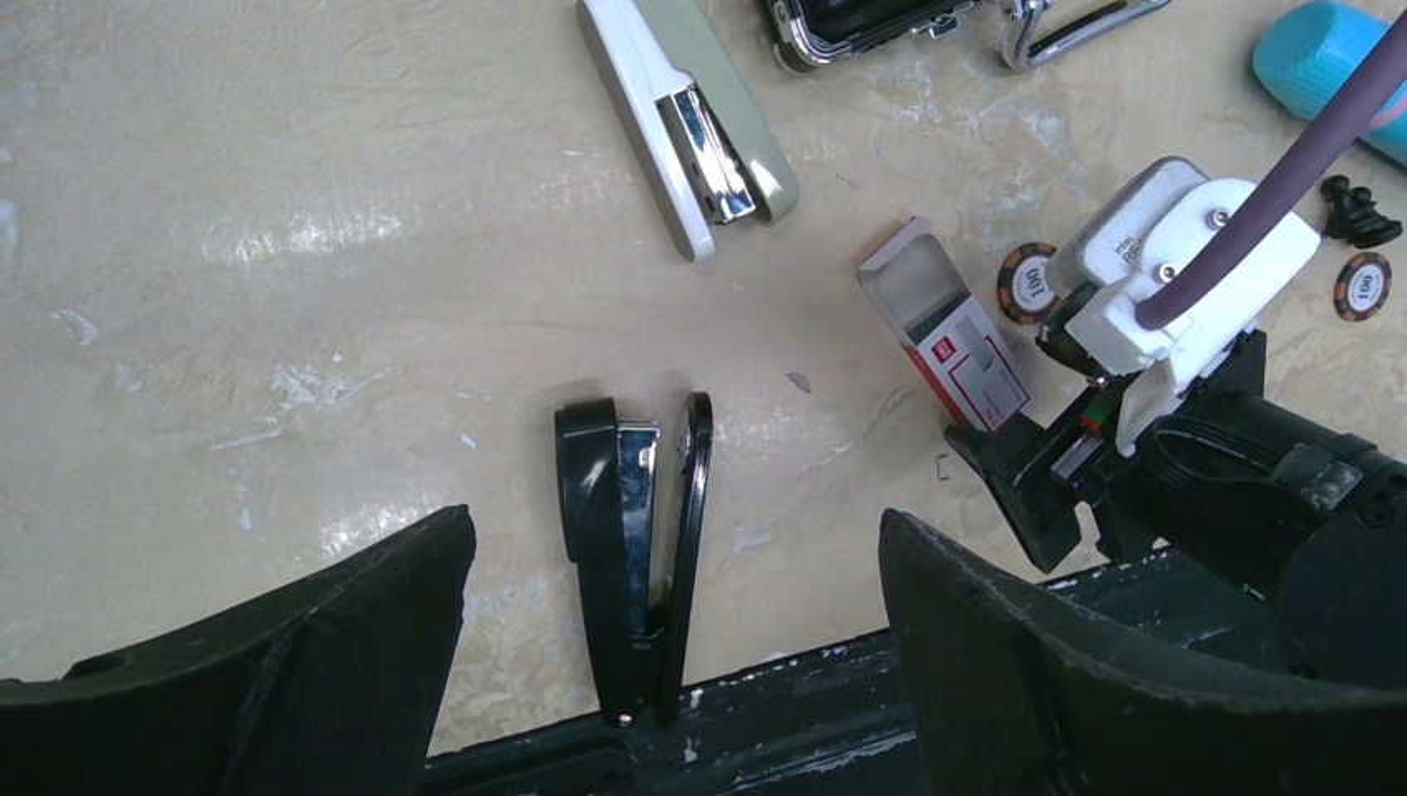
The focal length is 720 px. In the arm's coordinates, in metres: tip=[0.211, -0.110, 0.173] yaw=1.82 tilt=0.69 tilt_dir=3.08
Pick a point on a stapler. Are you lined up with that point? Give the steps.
Stapler: pixel (720, 178)
Going straight down, the gripper lands at: (598, 395)
Gap right in the picture ≈ 0.046 m
Gap up in the picture ≈ 0.085 m
Picture right, in the arm's axes = (cos(yaw), sin(yaw)) = (cos(1.82), sin(1.82)) = (-0.247, 0.969)
Picture up, in the arm's axes = (-sin(yaw), cos(yaw)) = (-0.969, -0.247)
Move = gap right × picture right + gap up × picture up = 0.046 × (-0.247, 0.969) + 0.085 × (-0.969, -0.247) = (-0.094, 0.024) m
Target = tip + move = (0.211, -0.110) + (-0.094, 0.024) = (0.117, -0.086) m
Length of the move = √((-0.094)² + 0.024²) = 0.097 m
Lined up (within 0.02 m)? 0.097 ≥ 0.02, so no
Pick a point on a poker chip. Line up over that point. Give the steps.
Poker chip: pixel (1027, 299)
Going straight down, the gripper lands at: (598, 395)
Gap right in the picture ≈ 0.210 m
Gap up in the picture ≈ 0.038 m
Picture right, in the arm's axes = (cos(yaw), sin(yaw)) = (cos(1.82), sin(1.82)) = (-0.247, 0.969)
Picture up, in the arm's axes = (-sin(yaw), cos(yaw)) = (-0.969, -0.247)
Move = gap right × picture right + gap up × picture up = 0.210 × (-0.247, 0.969) + 0.038 × (-0.969, -0.247) = (-0.089, 0.194) m
Target = tip + move = (0.211, -0.110) + (-0.089, 0.194) = (0.122, 0.084) m
Length of the move = √((-0.089)² + 0.194²) = 0.213 m
Lined up already (within 0.02 m)? 0.213 ≥ 0.02, so no
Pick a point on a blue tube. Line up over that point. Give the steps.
Blue tube: pixel (1321, 40)
Going straight down, the gripper lands at: (598, 395)
Gap right in the picture ≈ 0.322 m
Gap up in the picture ≈ 0.157 m
Picture right, in the arm's axes = (cos(yaw), sin(yaw)) = (cos(1.82), sin(1.82)) = (-0.247, 0.969)
Picture up, in the arm's axes = (-sin(yaw), cos(yaw)) = (-0.969, -0.247)
Move = gap right × picture right + gap up × picture up = 0.322 × (-0.247, 0.969) + 0.157 × (-0.969, -0.247) = (-0.232, 0.273) m
Target = tip + move = (0.211, -0.110) + (-0.232, 0.273) = (-0.021, 0.163) m
Length of the move = √((-0.232)² + 0.273²) = 0.358 m
Lined up already (within 0.02 m)? 0.358 ≥ 0.02, so no
